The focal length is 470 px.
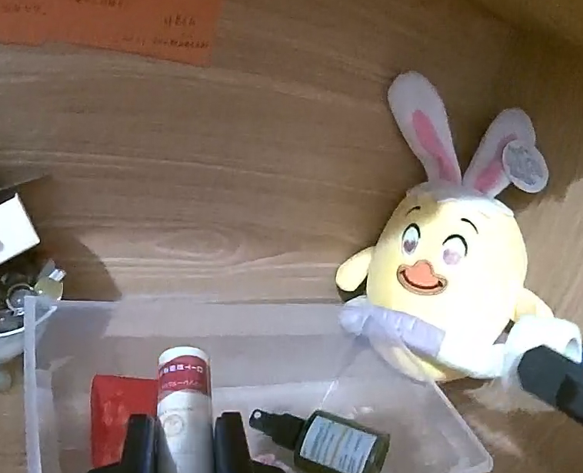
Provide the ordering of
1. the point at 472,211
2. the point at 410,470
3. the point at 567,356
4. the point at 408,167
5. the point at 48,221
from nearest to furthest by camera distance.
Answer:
the point at 567,356 → the point at 410,470 → the point at 48,221 → the point at 472,211 → the point at 408,167

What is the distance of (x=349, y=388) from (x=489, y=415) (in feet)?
0.56

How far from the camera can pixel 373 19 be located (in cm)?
38.2

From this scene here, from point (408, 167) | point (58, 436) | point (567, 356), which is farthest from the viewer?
point (408, 167)

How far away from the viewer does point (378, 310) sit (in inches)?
15.58

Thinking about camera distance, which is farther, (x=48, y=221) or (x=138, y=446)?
(x=48, y=221)

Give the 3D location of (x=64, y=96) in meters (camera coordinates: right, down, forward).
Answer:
(-0.153, -0.105, 0.297)

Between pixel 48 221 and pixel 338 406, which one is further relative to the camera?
pixel 338 406

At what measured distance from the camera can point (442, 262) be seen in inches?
15.42

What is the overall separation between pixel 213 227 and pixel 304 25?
19.1 centimetres

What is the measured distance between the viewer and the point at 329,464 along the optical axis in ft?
0.87

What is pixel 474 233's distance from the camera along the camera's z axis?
15.29 inches

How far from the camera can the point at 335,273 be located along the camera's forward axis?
504mm

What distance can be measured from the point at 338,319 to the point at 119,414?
182 mm

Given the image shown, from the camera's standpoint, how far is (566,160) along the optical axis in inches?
16.16

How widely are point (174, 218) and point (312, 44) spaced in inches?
7.39

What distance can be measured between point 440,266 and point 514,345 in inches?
8.63

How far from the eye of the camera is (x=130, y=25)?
0.976ft

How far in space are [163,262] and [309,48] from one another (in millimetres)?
223

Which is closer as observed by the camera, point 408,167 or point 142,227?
point 142,227

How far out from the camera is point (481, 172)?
433 millimetres

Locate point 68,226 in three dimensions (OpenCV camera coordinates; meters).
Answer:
(-0.174, -0.011, 0.342)

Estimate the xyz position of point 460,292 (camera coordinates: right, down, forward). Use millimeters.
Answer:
(144, 42, 381)
